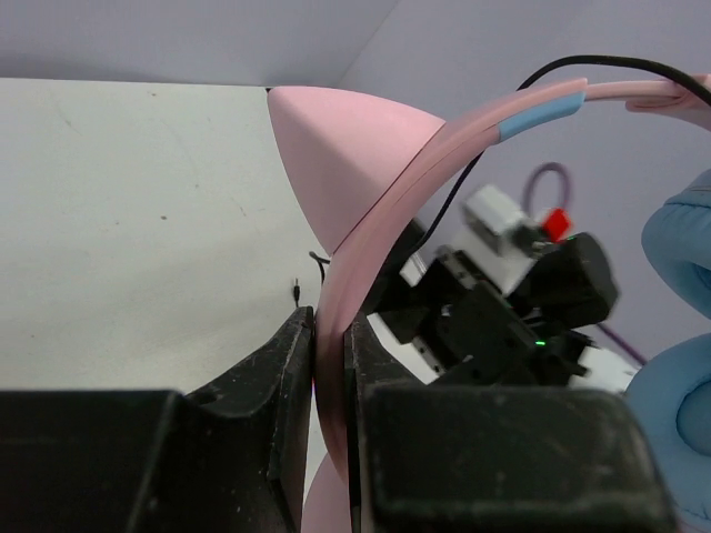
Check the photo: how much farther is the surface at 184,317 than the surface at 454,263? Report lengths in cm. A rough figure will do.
16 cm
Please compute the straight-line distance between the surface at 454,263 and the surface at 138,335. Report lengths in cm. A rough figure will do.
34 cm
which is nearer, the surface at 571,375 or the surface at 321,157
the surface at 321,157
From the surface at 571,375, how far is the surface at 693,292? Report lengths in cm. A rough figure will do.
24 cm
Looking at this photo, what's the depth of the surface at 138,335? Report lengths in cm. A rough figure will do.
47 cm
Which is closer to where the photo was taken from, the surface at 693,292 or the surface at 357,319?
the surface at 357,319
